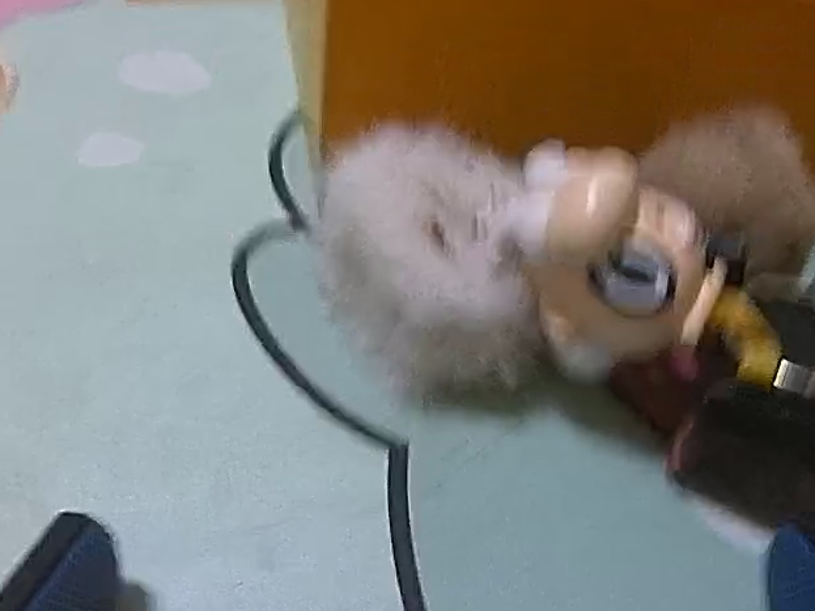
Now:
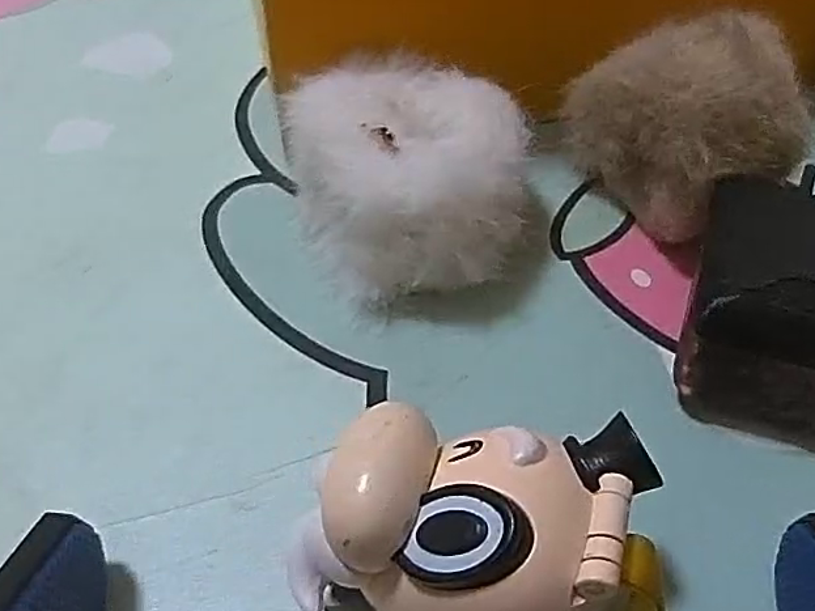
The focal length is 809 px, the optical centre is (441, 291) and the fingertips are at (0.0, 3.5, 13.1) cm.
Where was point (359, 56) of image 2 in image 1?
[399, 128]
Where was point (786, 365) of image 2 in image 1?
[773, 457]
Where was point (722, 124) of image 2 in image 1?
[739, 233]
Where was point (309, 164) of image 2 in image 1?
[349, 235]
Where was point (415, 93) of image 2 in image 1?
[455, 181]
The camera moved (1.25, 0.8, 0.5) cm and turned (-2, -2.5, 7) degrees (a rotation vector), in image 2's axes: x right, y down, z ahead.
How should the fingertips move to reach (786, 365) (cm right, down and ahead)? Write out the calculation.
In image 1: (773, 457)
Lens distortion: too large to triangulate
Depth by eye ≈ 11.6 cm
Right of the camera ≈ 5.3 cm
Down from the camera ≈ 1.1 cm
From the fingertips = (right, down, depth) − fingertips = (5.3, 1.1, 11.6) − (0.0, 3.5, 13.1) = (5.3, -2.4, -1.5) cm
Between the fingers? no
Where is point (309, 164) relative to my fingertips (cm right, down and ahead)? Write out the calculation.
In image 1: (349, 235)
Lens distortion: small
Without the rotation = (349, 235) rotated by (2, 2.5, -7) degrees = (376, 216)
Shift in x = 376 − 309 = 67 px
Pixels from centre = 376 − 441 = -65 px
Depth = (focal length × move right − pixels from centre × move ahead) ÷ shift = (809 × 1.25 − (-65) × 0.5) ÷ 67 = (1011.25 − (-32.5)) ÷ 67 = 1043.75 ÷ 67 = 15.6 cm
Right of the camera = (x − centre x) × depth ÷ focal length = (309 − 441) × 15.6 ÷ 809 = -2.5 cm
Down from the camera = (y − centre y) × depth ÷ focal length = (164 − 291) × 15.6 ÷ 809 = -2.4 cm
From the fingertips = (right, down, depth) − fingertips = (-2.5, -2.4, 15.6) − (0.0, 3.5, 13.1) = (-2.5, -5.9, 2.5) cm
Between the fingers? no
